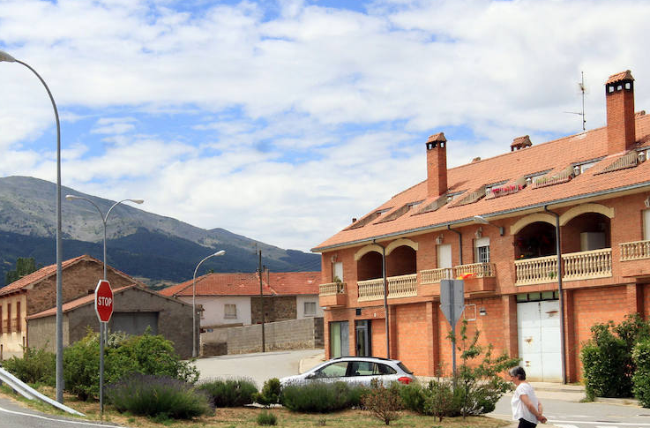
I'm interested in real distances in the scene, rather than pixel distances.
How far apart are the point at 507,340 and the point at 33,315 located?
30.8 metres

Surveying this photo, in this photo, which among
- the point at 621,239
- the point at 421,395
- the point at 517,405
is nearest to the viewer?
the point at 517,405

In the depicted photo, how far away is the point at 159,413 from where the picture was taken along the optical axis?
18144 mm

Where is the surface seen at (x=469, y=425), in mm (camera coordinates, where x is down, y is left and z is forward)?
(4362, -2968, 18221)

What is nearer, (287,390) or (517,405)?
(517,405)

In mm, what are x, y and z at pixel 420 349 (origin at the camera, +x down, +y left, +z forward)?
(6690, -4655, 43566)

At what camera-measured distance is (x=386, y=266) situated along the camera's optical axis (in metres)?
47.0

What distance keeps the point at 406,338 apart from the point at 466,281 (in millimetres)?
5895

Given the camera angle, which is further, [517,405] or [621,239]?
[621,239]

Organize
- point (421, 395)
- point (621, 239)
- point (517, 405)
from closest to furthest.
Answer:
1. point (517, 405)
2. point (421, 395)
3. point (621, 239)

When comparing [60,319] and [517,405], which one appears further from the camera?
[60,319]

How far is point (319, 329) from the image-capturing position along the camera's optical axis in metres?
65.4

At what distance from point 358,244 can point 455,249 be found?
741 centimetres

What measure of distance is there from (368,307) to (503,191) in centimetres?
987

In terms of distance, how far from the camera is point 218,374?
1583 inches

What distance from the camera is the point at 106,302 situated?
17741 millimetres

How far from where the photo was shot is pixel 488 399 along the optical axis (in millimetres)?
19579

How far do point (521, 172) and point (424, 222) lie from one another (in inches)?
205

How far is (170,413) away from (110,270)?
40045 mm

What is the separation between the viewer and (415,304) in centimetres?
4403

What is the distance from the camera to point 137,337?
73.2ft

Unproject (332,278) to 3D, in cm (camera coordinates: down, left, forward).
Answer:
(378, -39, 5174)

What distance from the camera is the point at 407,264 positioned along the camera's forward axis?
158 feet
